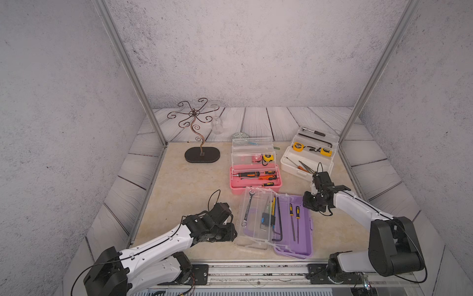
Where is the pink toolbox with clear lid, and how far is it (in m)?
(253, 163), 1.029 m
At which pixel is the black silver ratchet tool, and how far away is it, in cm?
(304, 128), 113.6 cm
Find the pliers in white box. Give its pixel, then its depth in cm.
(311, 171), 107.4 cm
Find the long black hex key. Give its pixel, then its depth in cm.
(330, 144), 105.9 cm
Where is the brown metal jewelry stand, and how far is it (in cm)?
(200, 155), 114.4 cm
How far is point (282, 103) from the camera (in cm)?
106.1
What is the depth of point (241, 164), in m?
1.031
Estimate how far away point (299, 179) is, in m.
1.039
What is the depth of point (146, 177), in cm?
105.4
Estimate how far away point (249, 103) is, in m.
1.064
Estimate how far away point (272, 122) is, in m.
1.163
